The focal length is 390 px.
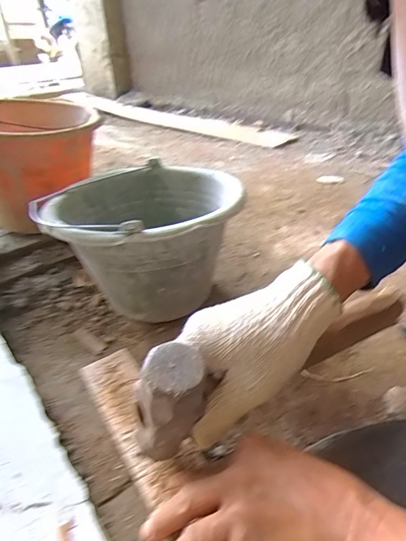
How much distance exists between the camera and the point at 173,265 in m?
0.471

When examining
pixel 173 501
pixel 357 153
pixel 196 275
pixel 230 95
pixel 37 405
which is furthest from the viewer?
pixel 230 95

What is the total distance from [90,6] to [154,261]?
7.971 ft

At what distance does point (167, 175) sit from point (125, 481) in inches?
16.91

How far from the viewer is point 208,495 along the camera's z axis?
0.868ft

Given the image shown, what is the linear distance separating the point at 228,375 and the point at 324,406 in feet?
0.597

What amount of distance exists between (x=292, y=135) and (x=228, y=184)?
3.429 feet

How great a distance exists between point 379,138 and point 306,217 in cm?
69.4

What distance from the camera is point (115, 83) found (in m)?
2.269

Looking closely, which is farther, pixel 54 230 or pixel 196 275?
pixel 196 275

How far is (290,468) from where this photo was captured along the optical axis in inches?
9.99

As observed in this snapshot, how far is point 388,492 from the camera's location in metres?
0.297

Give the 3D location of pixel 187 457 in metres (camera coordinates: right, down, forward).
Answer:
(-0.014, 0.163, 0.338)

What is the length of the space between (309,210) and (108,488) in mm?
644

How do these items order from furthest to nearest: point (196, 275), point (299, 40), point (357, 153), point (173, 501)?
1. point (299, 40)
2. point (357, 153)
3. point (196, 275)
4. point (173, 501)

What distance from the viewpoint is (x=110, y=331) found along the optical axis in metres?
0.538

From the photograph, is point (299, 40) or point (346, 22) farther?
point (299, 40)

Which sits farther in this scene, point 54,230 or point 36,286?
point 36,286

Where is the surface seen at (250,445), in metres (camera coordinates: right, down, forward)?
(0.033, 0.122, 0.270)

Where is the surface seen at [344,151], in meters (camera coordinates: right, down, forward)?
(0.447, -0.379, 1.225)

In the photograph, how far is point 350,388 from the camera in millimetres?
426

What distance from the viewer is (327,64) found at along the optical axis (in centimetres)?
135.8

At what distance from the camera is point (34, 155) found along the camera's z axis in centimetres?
60.8
